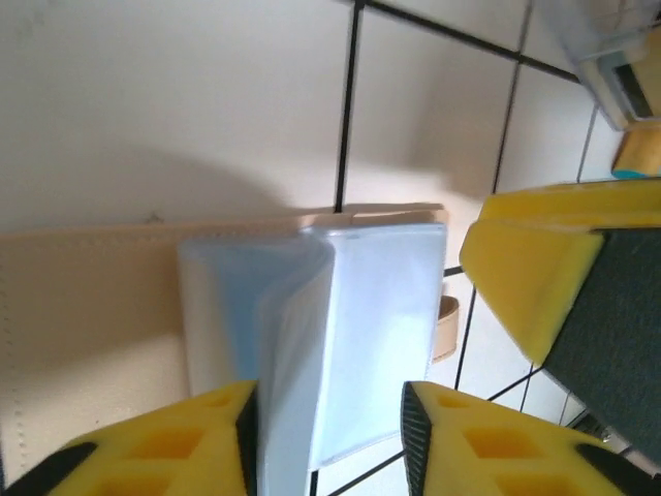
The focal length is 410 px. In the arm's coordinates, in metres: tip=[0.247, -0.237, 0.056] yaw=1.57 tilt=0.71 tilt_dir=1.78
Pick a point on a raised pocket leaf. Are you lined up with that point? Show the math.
Raised pocket leaf: pixel (293, 372)
Going straight down, the gripper lands at: (293, 367)
Error right in the picture ~ 0.001 m
Error up in the picture ~ -0.003 m
Picture right, in the arm's axes = (cos(yaw), sin(yaw)) = (cos(1.57), sin(1.57)) = (0.001, 1.000)
Picture up, in the arm's axes = (-sin(yaw), cos(yaw)) = (-1.000, 0.001)
Move = error right * picture right + error up * picture up = 0.001 * (0.001, 1.000) + (-0.003) * (-1.000, 0.001) = (0.003, 0.001) m
Target = tip + move = (0.247, -0.237) + (0.003, 0.001) = (0.250, -0.236) m
Length of the move = sqrt(0.003**2 + 0.001**2) = 0.003 m
Lined up (within 0.02 m)? 0.003 < 0.02, so yes
